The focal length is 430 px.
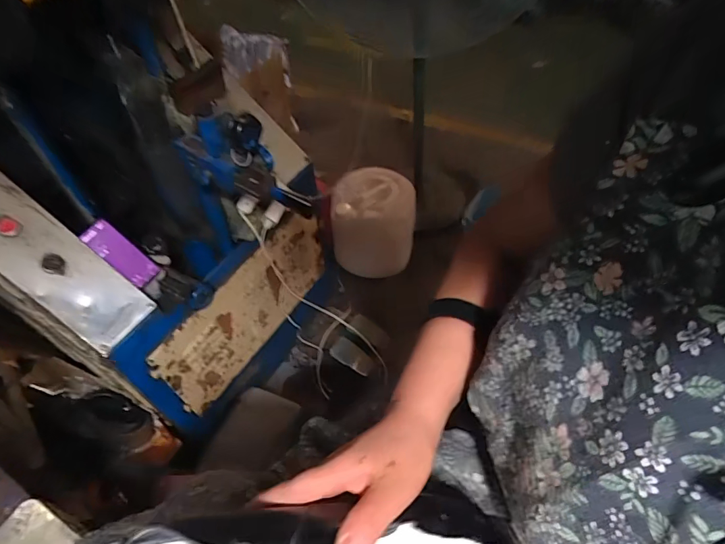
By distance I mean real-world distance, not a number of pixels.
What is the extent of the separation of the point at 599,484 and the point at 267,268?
3.164ft

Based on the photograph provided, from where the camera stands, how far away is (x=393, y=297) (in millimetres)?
1734

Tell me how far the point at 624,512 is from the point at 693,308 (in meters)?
0.10

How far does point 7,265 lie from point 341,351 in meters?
0.87

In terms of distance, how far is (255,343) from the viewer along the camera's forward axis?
3.863ft

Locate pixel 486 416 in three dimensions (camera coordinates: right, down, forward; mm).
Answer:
(96, 111, 330)

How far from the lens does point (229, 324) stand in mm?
1049

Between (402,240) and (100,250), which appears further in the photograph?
(402,240)

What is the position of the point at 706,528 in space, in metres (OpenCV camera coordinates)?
(0.145, 0.108, 0.180)

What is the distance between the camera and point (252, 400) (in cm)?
115.5

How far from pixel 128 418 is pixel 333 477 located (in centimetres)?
77.6

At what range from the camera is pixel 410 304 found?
1.76 metres

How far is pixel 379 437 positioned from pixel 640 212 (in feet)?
0.74

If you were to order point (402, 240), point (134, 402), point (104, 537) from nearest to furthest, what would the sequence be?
1. point (104, 537)
2. point (134, 402)
3. point (402, 240)

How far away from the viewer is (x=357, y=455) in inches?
12.27

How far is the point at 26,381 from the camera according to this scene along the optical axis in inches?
40.12

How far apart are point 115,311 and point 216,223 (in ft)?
0.87

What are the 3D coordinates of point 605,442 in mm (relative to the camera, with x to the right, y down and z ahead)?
(122, 86, 215)

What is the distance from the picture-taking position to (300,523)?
0.29 meters

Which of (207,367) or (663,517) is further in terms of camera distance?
(207,367)

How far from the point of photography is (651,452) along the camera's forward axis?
0.19 metres

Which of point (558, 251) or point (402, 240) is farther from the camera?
point (402, 240)

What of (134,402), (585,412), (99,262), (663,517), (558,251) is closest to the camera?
(663,517)
